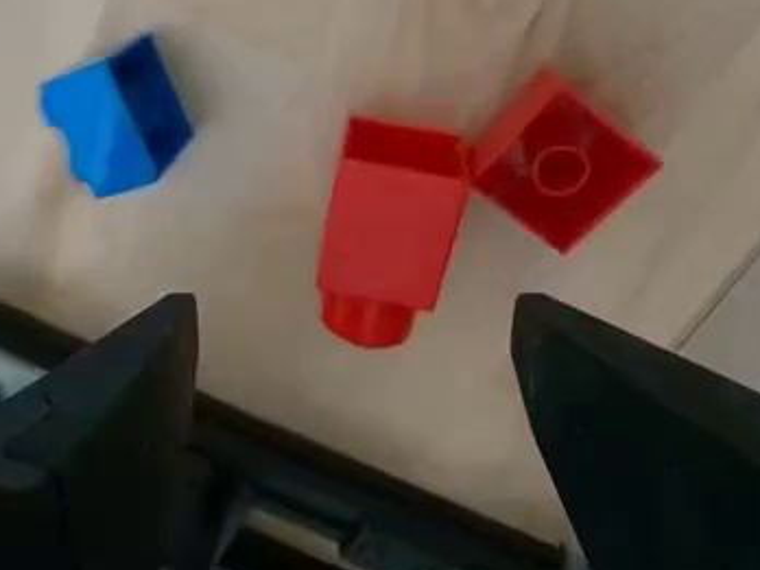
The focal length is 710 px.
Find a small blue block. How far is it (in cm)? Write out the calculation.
Location: (119, 116)
Edges: (91, 61), (150, 183)
Apparent size = sqrt((150 - 91)^2 + (183 - 61)^2) = 136 px
Real size: about 3.3 cm
Distance from the camera = focal length * real size / apparent size = 710 * 3.3 / 136 = 17.2 cm
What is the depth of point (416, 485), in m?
0.253
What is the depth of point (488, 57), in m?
0.180
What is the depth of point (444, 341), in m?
0.222
